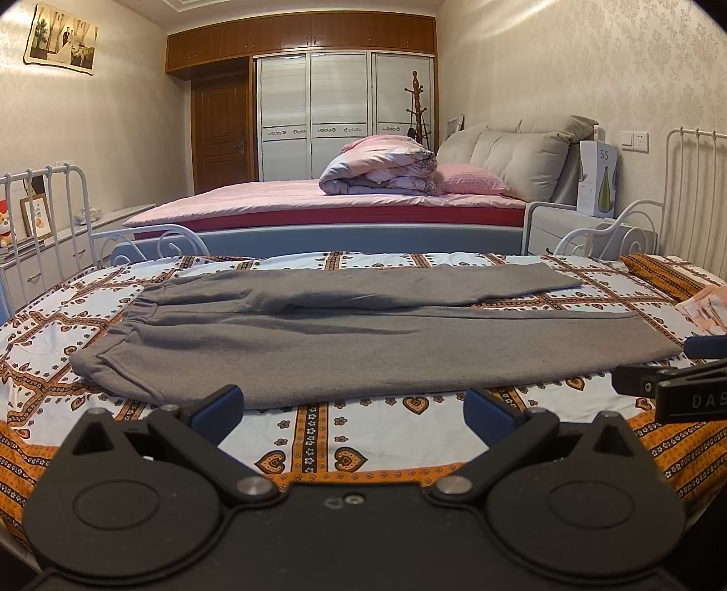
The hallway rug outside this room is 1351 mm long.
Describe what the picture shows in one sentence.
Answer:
A black gripper faces a pair of grey pants laid out on a patterned bedspread, with another bed, a wardrobe and a wooden door in the background of the bedroom.
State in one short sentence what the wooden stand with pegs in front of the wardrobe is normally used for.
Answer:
It is normally used for hanging coats and hats.
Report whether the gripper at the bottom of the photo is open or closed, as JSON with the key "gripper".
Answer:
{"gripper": "open"}
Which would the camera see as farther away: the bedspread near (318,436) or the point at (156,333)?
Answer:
The point at (156,333).
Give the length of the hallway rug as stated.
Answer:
1351 mm
